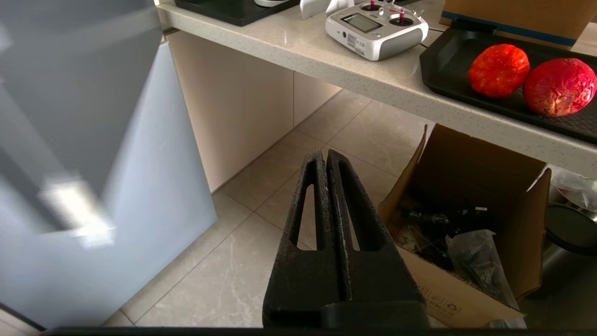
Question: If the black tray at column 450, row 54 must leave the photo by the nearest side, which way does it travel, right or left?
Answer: right

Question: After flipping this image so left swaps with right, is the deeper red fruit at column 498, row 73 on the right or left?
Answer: left

